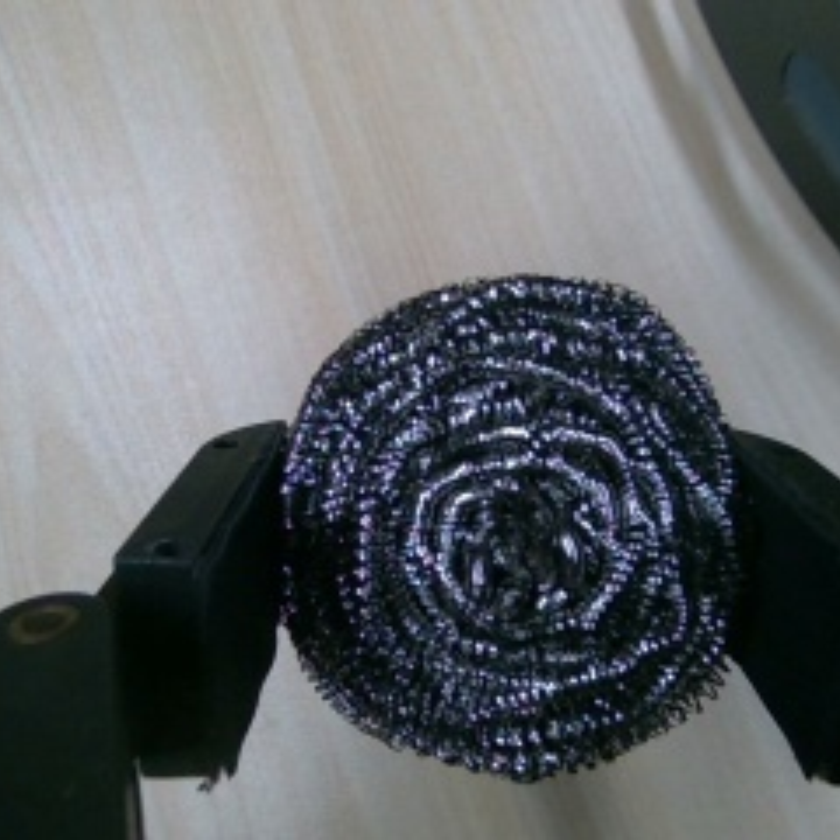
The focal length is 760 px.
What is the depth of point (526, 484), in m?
0.071
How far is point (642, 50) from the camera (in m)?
0.164
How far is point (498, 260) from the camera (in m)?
0.163
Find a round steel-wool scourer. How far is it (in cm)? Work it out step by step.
Position in the image: (509, 481)
Edge pixels: (288, 528), (733, 528)
Apparent size = 733 - 288 = 445 px
Physical size ≈ 4.4 cm
Distance from the camera = focal length × physical size / apparent size = 760 × 4.4 / 445 = 7.5 cm
